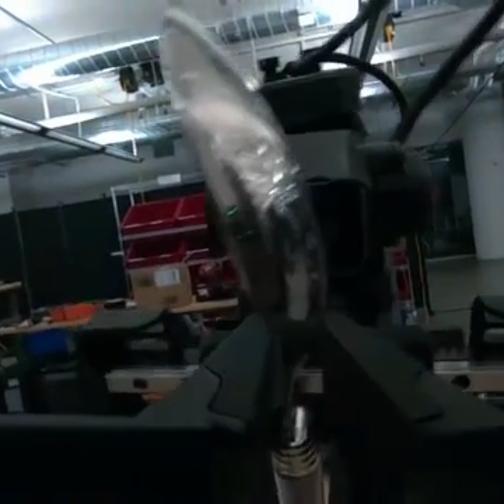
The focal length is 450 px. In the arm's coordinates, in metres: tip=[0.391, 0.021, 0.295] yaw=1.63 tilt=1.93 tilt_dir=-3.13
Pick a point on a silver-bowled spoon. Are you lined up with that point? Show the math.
Silver-bowled spoon: pixel (247, 182)
Going straight down, the gripper lands at: (305, 335)
Offset right in the picture ≈ -0.009 m
Offset up in the picture ≈ -0.012 m, after correcting for the viewing angle (in raw pixels, the point is above the landing spot)
Picture right, in the arm's axes = (cos(yaw), sin(yaw)) = (cos(1.63), sin(1.63)) = (-0.059, 0.998)
Picture up, in the arm's axes = (-sin(yaw), cos(yaw)) = (-0.998, -0.059)
Move = offset right × picture right + offset up × picture up = -0.009 × (-0.059, 0.998) + (-0.012) × (-0.998, -0.059) = (0.013, -0.008) m
Target = tip + move = (0.391, 0.021) + (0.013, -0.008) = (0.404, 0.013) m
Length of the move = √(0.013² + (-0.008)²) = 0.015 m
Lined up (within 0.02 m)? 0.015 < 0.02, so yes
